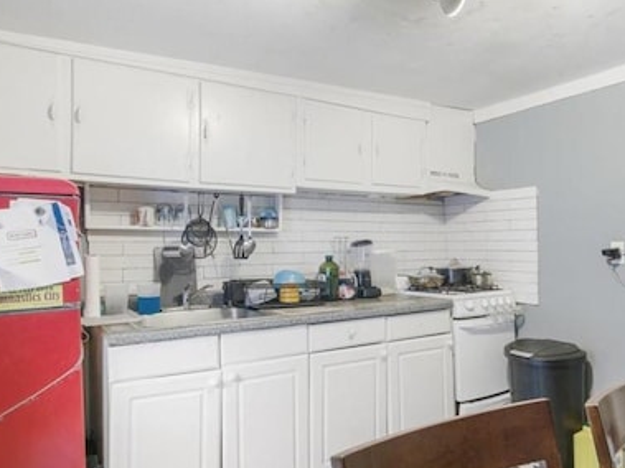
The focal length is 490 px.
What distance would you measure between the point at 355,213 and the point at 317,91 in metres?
0.90

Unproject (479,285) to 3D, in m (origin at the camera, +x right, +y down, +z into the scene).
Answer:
(1.16, 0.36, 3.32)

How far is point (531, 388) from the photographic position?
2.64 metres

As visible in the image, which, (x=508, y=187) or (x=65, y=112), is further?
(x=508, y=187)

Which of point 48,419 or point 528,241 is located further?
point 528,241

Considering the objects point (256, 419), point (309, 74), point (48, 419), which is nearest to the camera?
point (48, 419)

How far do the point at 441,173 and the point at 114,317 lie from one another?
2233 mm

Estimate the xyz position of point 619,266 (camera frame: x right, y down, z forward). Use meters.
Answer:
(1.70, 0.18, 2.60)

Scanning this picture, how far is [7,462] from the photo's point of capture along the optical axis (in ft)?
5.94

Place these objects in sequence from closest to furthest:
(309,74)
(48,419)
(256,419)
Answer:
1. (48,419)
2. (256,419)
3. (309,74)

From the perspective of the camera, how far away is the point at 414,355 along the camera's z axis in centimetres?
275

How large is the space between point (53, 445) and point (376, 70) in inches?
90.7

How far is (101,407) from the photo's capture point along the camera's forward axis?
210 cm

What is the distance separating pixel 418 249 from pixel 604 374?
4.89 ft

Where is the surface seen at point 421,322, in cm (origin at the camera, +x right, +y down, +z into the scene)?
(64, 51, 280)

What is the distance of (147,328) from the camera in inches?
83.4

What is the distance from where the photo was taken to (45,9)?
2.05 metres

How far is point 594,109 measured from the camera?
8.99ft

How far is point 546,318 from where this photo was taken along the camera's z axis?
9.82ft

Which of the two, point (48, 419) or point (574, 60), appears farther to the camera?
point (574, 60)

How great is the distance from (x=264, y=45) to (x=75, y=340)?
154 centimetres

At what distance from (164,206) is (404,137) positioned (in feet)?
5.23

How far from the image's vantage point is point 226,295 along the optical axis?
2.82 meters
